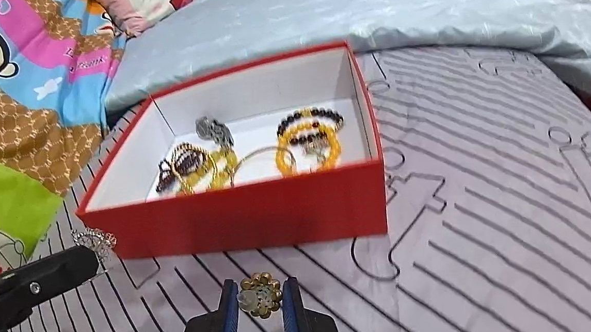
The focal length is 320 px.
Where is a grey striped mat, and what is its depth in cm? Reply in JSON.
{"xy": [490, 278], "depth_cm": 15.6}
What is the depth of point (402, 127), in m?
0.26
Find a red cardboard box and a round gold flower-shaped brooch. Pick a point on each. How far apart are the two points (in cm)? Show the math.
Red cardboard box: pixel (248, 220), depth ≈ 20.6 cm
Round gold flower-shaped brooch: pixel (260, 294), depth ≈ 13.0 cm
Gap in the image plane ≈ 3.0 cm
Depth gap = 20.6 − 13.0 = 7.6 cm
Distance = √(gap in the image plane² + depth gap²) = √(3.0² + 7.6²) = 8.2 cm
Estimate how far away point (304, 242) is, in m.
0.22
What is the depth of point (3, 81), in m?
0.42
